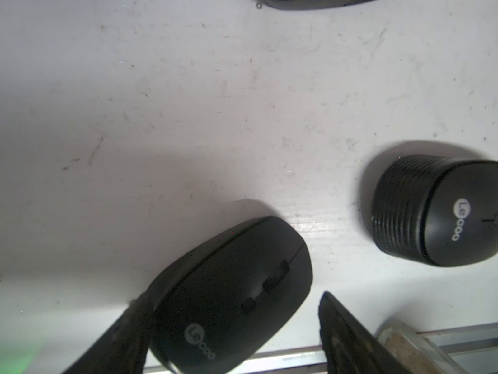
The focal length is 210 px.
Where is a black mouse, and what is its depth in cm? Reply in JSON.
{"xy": [228, 294], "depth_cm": 10.2}
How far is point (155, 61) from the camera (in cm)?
10.7
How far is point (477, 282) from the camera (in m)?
0.15
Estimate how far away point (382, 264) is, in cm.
14.0
